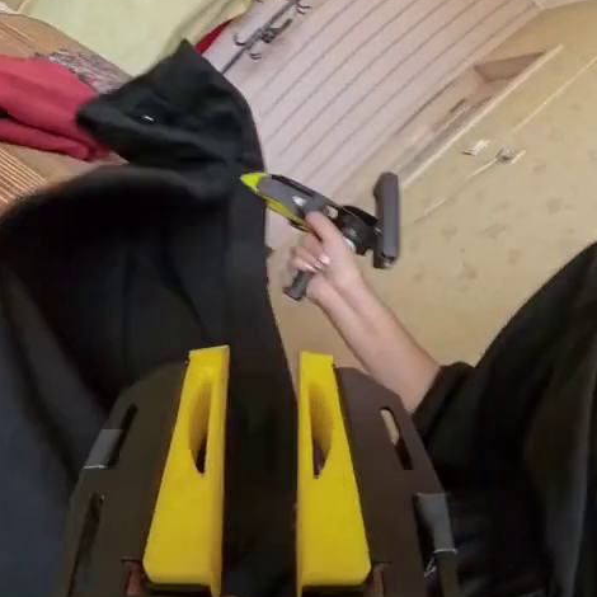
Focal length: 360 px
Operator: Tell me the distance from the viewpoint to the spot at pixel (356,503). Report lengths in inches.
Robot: 2.7 inches.
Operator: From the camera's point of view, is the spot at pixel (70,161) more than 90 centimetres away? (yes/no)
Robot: No.
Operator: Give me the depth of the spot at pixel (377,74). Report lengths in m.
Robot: 2.004 metres.
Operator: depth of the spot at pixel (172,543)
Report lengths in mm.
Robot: 56 millimetres.
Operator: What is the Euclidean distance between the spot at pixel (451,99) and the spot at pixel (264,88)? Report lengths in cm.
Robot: 115.4 centimetres.
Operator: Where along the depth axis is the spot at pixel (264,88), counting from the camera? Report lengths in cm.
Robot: 200.6 centimetres.
